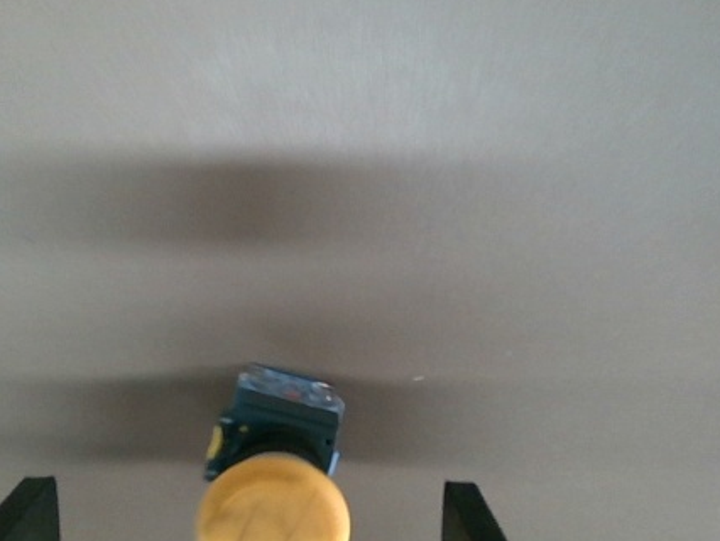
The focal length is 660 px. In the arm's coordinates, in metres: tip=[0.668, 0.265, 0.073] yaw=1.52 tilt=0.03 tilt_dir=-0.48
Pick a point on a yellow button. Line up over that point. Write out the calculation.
Yellow button: at (274, 528)
Where the gripper would land: (257, 499)
Error right in the image ≈ 0.005 m
Error up in the image ≈ -0.005 m
Image right, in the arm's axes = (cos(yaw), sin(yaw)) = (cos(1.52), sin(1.52)) = (0.051, 0.999)
Image up, in the arm's axes = (-sin(yaw), cos(yaw)) = (-0.999, 0.051)
Move = error right × image right + error up × image up = 0.005 × (0.051, 0.999) + (-0.005) × (-0.999, 0.051) = (0.005, 0.005) m
Target = tip + move = (0.668, 0.265) + (0.005, 0.005) = (0.673, 0.270) m
Length of the move = √(0.005² + 0.005²) = 0.007 m
Already lined up (within 0.02 m)? 0.007 < 0.02, so yes
